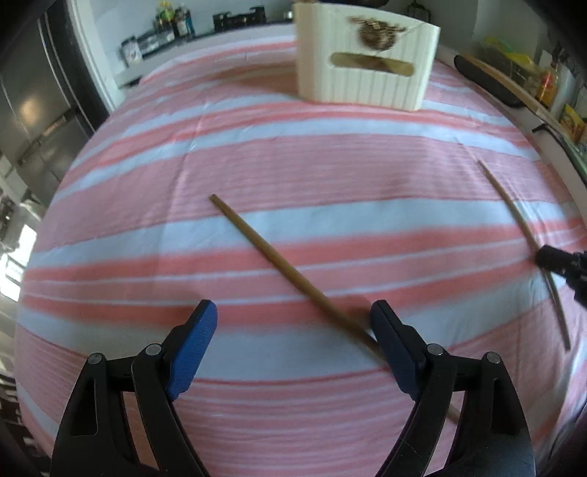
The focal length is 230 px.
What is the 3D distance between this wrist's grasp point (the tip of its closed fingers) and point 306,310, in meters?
0.015

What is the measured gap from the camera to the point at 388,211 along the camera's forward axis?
0.146 m

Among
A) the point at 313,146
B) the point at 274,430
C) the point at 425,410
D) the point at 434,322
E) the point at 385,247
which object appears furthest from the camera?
the point at 313,146

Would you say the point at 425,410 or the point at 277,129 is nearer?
the point at 425,410

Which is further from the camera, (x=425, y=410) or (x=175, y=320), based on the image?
(x=175, y=320)

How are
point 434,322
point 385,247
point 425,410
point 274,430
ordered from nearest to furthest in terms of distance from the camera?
point 425,410 < point 274,430 < point 434,322 < point 385,247

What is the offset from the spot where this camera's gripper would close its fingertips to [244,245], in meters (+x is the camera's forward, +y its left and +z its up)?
(0.010, 0.029, 0.033)

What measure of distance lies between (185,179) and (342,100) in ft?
0.624

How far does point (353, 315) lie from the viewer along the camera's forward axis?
0.378 ft

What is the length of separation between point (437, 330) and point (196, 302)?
0.471ft

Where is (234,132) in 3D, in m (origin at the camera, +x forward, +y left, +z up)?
(0.202, 0.057, 0.110)

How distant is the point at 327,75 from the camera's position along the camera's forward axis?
19.2 centimetres

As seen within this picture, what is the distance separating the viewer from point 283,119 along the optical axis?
0.208 metres

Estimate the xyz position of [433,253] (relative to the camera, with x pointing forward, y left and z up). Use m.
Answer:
(0.129, -0.094, -0.007)

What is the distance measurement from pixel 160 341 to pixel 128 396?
51 millimetres

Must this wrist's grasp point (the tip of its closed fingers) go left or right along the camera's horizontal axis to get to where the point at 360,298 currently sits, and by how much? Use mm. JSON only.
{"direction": "right", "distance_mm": 38}

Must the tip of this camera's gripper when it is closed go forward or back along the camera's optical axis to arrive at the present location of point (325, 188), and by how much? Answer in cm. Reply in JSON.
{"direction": "forward", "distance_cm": 2.8}

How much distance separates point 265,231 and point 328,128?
126 mm

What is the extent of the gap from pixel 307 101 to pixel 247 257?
20.0 centimetres

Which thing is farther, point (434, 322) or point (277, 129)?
point (277, 129)

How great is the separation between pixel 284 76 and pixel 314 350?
348 mm

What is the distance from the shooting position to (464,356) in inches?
3.69

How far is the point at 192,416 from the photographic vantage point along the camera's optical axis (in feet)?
0.292

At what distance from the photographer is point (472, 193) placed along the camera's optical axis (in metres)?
0.154

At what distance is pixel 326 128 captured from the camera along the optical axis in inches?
7.73

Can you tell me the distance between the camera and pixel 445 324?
0.106 metres

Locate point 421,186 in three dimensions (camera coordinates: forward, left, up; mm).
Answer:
(156, -104, 45)
